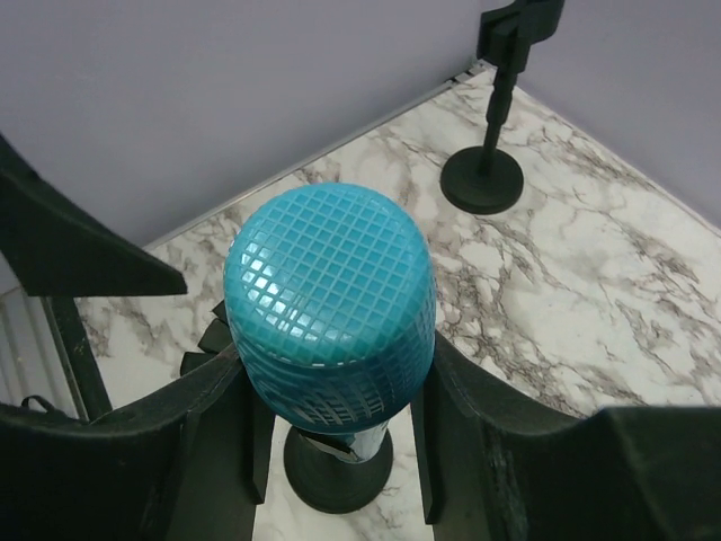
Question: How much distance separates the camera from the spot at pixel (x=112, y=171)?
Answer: Approx. 523 mm

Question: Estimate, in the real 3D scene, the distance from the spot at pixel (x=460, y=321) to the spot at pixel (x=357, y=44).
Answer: Approx. 397 mm

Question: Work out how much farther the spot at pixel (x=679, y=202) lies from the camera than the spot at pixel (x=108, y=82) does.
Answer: Approx. 109 mm

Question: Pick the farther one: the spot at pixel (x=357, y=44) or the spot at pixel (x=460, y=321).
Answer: The spot at pixel (x=357, y=44)

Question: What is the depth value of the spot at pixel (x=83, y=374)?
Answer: Approx. 508 mm

